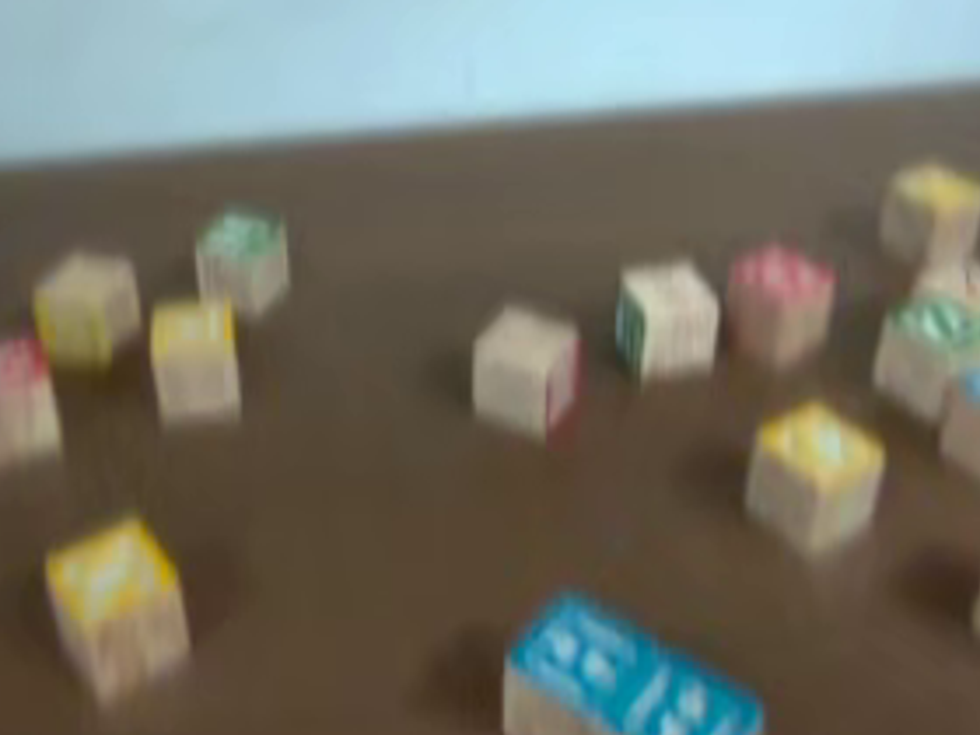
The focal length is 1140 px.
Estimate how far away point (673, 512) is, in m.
0.393
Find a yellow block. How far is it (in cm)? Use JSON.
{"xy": [806, 439], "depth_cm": 37.8}
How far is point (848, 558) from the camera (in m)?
0.372
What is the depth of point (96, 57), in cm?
61.9
